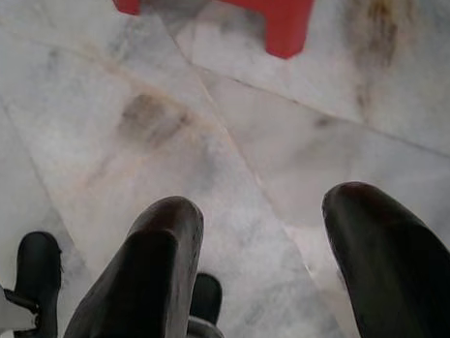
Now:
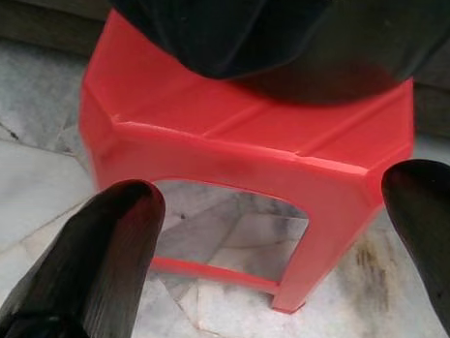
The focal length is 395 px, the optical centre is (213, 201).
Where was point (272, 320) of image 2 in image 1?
[266, 63]
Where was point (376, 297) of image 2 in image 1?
[380, 53]
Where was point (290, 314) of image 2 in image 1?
[285, 59]
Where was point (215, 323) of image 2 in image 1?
[208, 61]
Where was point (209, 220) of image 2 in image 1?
out of view
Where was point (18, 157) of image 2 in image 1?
out of view
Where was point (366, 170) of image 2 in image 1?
out of view
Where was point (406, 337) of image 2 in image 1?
[402, 94]
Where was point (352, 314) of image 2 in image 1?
[350, 66]
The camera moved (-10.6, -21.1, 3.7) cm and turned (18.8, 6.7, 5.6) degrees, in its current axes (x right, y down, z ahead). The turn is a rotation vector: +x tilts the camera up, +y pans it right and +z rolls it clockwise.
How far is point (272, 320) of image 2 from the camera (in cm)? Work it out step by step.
In image 1: (266, 63)
Lens distortion: small
Corrected for the turn = (266, 63) rotated by (-18.8, -6.7, -5.6) degrees = (211, 196)
Disparity in y = 196 - 320 = -124 px
Pixels from centre = 196 - 201 = -5 px
Depth = (focal length * move down - pixels from centre * move ahead) / disparity = (395 * (-21.1) - (-5) * 3.7) / (-124) = (-8334.5 - (-18.5)) / (-124) = -8316 / (-124) = 67.1 cm
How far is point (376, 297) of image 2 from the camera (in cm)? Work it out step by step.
In image 1: (380, 53)
Lens distortion: small
Corrected for the turn = (380, 53) rotated by (-18.8, -6.7, -5.6) degrees = (311, 180)
Disparity in y = 180 - 297 = -117 px
Pixels from centre = 180 - 201 = -21 px
Depth = (focal length * move down - pixels from centre * move ahead) / disparity = (395 * (-21.1) - (-21) * 3.7) / (-117) = (-8334.5 - (-77.7)) / (-117) = -8256.8 / (-117) = 70.6 cm
